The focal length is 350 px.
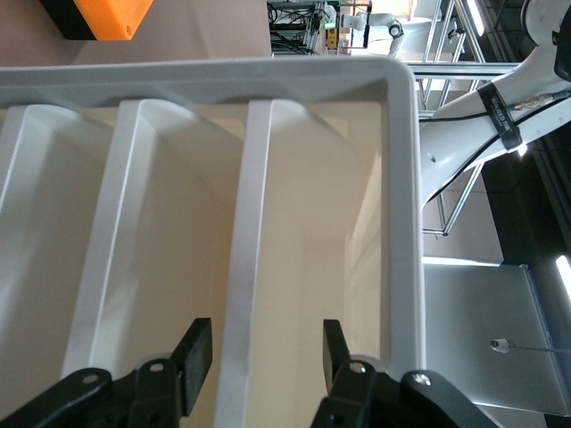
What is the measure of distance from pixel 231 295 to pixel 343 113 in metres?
0.108

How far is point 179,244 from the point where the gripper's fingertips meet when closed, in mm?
86

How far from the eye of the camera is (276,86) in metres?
0.168

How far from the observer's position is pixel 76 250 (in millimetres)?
200

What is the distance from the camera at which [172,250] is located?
203 millimetres

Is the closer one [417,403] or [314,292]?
[417,403]

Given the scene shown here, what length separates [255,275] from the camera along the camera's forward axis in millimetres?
149

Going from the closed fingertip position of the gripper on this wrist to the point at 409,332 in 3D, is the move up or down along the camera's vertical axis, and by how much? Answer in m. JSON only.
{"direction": "up", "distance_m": 0.020}

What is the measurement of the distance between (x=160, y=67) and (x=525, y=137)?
20.76 inches

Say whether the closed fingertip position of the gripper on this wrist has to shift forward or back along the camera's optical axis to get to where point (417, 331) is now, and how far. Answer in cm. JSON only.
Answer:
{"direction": "back", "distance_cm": 3.8}

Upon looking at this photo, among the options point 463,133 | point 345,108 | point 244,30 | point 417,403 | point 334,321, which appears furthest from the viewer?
point 244,30

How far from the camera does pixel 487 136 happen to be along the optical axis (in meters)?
0.513

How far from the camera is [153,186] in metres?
0.184

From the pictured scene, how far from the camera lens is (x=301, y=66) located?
162 millimetres

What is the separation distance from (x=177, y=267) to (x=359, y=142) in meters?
0.131

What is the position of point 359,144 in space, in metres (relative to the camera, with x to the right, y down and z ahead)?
(0.042, -0.043, 0.205)

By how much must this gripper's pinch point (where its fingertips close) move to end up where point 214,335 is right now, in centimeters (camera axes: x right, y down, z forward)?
(-3.7, 1.4, 6.0)

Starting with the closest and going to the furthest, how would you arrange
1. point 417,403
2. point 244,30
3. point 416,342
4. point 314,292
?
point 417,403 < point 416,342 < point 314,292 < point 244,30

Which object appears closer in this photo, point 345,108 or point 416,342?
point 416,342

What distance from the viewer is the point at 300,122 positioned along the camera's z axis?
0.598ft

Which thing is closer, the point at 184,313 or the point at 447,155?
the point at 184,313

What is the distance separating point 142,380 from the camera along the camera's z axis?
4.25 inches

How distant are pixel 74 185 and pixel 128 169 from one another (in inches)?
2.50

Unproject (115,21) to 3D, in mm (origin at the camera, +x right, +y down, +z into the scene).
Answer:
(-148, -169, 295)

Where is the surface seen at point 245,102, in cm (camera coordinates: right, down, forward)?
(-2.2, -6.0, 18.0)

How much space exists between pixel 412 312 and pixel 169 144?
0.507 feet
